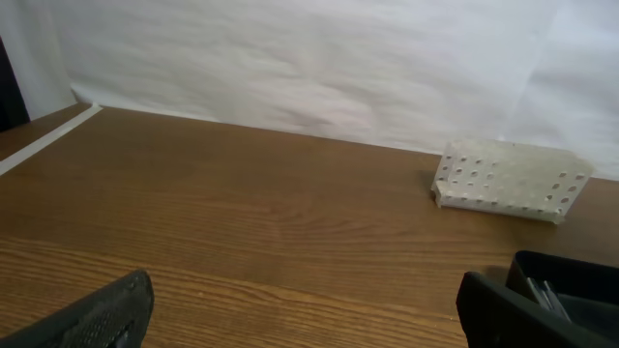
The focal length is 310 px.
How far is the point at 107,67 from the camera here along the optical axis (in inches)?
24.71

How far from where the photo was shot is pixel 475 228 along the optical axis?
0.42 metres

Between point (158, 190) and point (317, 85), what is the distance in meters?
0.34

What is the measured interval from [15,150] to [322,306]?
0.52 metres

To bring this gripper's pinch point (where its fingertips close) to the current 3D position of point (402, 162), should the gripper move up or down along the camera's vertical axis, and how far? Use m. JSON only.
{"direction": "up", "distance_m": 0.058}

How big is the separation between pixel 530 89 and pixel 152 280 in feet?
2.12

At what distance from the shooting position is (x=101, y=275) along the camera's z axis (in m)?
0.30

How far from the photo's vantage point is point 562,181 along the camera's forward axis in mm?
422

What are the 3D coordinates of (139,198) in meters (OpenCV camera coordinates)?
(-0.212, 0.031, 0.406)

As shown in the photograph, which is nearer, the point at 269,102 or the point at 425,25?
the point at 425,25

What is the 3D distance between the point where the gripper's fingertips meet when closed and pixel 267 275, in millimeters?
235

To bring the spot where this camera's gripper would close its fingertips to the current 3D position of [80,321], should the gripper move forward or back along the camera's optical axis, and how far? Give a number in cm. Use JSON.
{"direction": "back", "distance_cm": 2.7}

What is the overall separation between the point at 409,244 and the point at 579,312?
17.2 centimetres

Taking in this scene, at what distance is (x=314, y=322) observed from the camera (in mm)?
278

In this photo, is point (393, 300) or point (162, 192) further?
point (162, 192)

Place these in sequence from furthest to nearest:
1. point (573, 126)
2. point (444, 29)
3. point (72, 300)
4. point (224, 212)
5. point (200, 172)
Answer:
point (573, 126)
point (444, 29)
point (200, 172)
point (224, 212)
point (72, 300)

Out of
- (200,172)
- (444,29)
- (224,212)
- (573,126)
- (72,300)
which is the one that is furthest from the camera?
(573,126)

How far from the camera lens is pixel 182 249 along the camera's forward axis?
13.27 inches

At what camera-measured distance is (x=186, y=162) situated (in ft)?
1.63

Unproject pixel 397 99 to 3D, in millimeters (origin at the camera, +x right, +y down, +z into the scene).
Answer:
(175, -141, 580)

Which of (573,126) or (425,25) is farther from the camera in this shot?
(573,126)

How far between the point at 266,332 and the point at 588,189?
0.61 meters

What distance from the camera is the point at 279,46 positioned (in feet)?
1.85

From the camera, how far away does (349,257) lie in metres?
0.35

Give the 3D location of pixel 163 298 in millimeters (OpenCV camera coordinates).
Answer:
(-126, 112, 284)

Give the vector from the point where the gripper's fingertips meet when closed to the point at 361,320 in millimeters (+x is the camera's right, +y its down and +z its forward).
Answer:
(53, 97, 188)

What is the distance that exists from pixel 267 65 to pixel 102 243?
40.1 centimetres
